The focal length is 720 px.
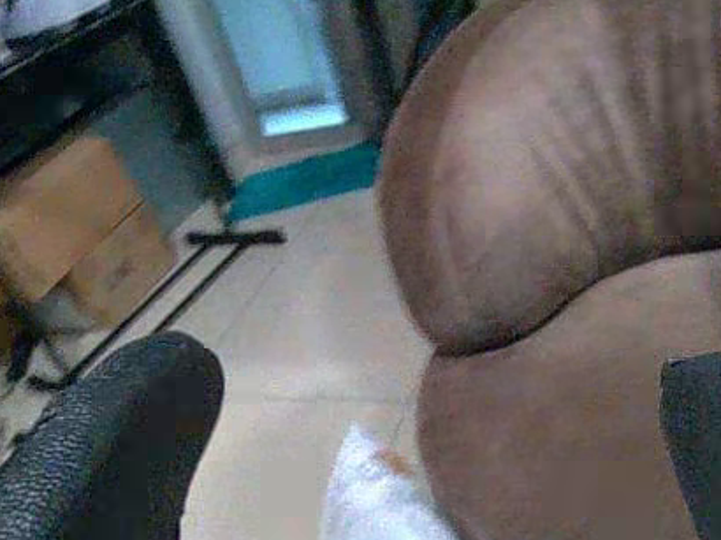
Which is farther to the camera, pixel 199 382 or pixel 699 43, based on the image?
pixel 699 43

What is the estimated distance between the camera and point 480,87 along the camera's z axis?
0.778 meters

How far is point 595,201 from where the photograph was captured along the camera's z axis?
2.687ft

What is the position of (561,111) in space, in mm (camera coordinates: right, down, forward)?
(222, -173, 794)

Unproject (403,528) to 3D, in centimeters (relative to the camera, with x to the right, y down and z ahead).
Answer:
(4.1, 24.1, 65.0)

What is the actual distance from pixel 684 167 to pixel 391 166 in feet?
1.099

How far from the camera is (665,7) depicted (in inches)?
30.91

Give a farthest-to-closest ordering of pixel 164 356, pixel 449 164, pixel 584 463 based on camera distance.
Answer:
pixel 449 164 > pixel 584 463 > pixel 164 356

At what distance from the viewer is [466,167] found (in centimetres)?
75.2

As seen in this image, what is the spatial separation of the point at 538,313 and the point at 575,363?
9.0cm

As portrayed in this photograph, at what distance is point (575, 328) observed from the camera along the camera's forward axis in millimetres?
790

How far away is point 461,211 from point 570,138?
16.3 centimetres

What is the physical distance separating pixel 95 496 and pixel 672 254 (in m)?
0.895

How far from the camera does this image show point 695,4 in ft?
2.544

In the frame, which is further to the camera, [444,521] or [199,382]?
[444,521]

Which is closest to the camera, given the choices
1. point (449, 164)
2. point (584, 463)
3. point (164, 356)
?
point (164, 356)

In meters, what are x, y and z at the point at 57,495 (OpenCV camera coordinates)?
(-0.027, 0.020, 0.062)

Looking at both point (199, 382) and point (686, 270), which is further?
point (686, 270)

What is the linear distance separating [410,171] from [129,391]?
2.293 feet

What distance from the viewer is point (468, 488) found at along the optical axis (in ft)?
2.191

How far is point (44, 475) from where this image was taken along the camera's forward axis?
0.208 ft

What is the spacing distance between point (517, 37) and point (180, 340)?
78.0cm

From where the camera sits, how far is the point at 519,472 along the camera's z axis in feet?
2.121
